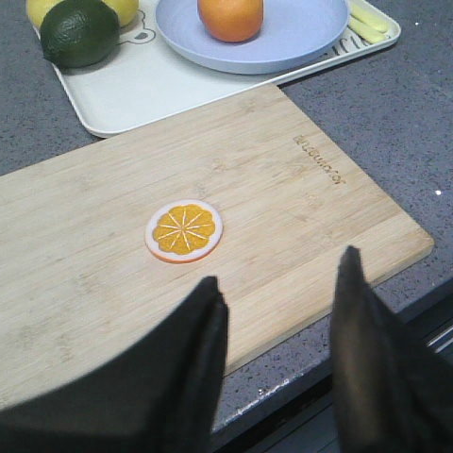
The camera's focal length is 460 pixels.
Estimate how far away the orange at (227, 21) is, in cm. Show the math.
True span ≈ 6.6 cm
Endpoints: (202, 21), (261, 21)
Span in the image = 261 − 202 = 59 px
Depth = focal length × true span ÷ span in the image = 460 × 6.6 ÷ 59 = 51.5 cm
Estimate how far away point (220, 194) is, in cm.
37.7
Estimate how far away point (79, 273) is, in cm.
32.7
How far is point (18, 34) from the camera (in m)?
0.56
